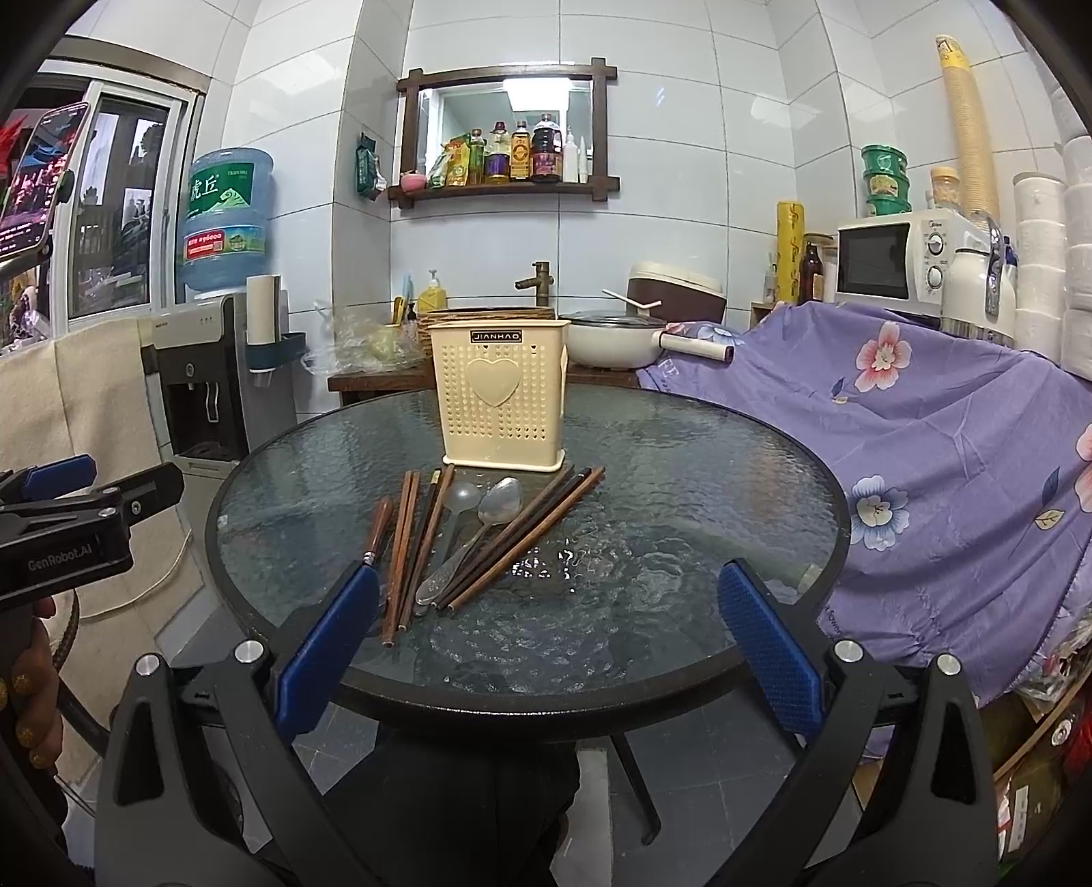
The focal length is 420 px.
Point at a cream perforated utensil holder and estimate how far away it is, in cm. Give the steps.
Location: (498, 370)
Edges: (437, 392), (563, 396)
Span in pixels = sqrt((563 - 437)^2 + (396 - 392)^2) = 126 px
True span ≈ 13.4 cm
Depth = focal length * true span / span in pixels = 420 * 13.4 / 126 = 44.7 cm
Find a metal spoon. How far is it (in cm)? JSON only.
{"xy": [502, 503], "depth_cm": 35.0}
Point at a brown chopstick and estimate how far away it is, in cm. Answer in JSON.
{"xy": [593, 478], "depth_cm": 42.4}
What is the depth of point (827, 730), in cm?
4.3
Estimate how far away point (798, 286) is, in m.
1.01
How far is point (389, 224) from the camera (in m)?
1.27
